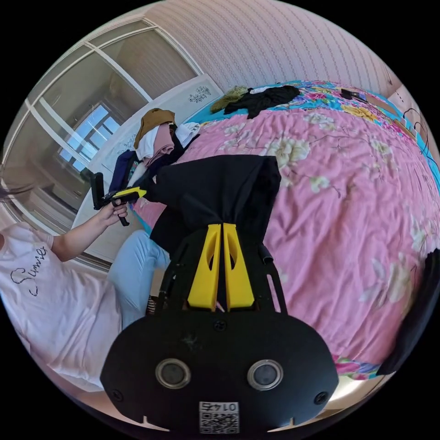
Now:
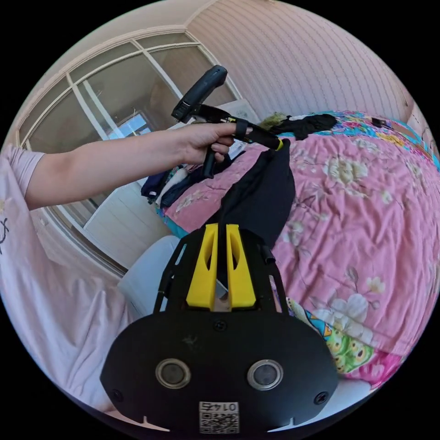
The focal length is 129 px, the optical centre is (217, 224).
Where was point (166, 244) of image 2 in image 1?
[136, 239]
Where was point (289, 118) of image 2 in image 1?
[250, 91]
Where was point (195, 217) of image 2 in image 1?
[153, 212]
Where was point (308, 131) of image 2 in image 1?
[262, 107]
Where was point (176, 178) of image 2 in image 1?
[137, 173]
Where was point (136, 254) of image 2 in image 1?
[120, 248]
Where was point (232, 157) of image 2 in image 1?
[184, 145]
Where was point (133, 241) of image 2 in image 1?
[114, 237]
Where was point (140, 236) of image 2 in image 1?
[119, 230]
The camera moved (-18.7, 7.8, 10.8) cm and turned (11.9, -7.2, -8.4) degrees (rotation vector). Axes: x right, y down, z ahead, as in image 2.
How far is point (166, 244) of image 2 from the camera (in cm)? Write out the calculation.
Same point in image 1: (136, 239)
Lens distortion: too large to triangulate
Estimated depth ≈ 68.6 cm
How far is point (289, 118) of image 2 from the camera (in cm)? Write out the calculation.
Same point in image 1: (250, 91)
Lens distortion: too large to triangulate
Estimated depth ≈ 125.4 cm
